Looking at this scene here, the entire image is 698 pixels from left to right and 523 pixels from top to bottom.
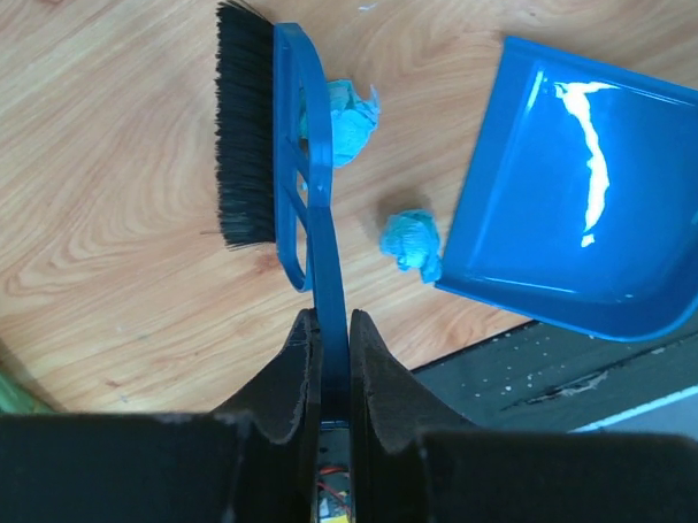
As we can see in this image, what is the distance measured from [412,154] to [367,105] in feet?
0.13

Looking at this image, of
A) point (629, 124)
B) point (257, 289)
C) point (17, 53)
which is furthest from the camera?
point (257, 289)

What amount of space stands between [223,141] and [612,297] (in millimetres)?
201

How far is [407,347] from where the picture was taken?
301 millimetres

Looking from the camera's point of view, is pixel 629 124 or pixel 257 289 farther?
pixel 257 289

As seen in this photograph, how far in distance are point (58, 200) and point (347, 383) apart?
0.19 metres

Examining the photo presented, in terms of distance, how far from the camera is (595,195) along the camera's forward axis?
9.04 inches

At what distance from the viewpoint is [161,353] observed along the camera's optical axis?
0.28 meters

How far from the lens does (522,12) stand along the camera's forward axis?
0.643 ft

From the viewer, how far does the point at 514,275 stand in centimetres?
25.9

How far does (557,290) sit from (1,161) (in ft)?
0.88

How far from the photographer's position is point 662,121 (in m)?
0.21

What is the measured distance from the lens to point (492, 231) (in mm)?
249

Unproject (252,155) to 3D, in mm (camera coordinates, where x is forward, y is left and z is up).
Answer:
(213, 42, 45)

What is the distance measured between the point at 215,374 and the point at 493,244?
0.584 ft

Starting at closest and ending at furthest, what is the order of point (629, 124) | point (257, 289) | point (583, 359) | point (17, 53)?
point (17, 53), point (629, 124), point (257, 289), point (583, 359)

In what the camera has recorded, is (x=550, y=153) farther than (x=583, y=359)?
No

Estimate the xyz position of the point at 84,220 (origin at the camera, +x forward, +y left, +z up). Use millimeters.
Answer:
(230, 124, 19)

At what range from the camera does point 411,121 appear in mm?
218

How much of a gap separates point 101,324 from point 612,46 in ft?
0.92

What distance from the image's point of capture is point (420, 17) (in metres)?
0.19

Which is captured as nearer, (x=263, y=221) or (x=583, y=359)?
(x=263, y=221)

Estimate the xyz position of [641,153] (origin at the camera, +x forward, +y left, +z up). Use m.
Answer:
(0.215, -0.126, 0.047)
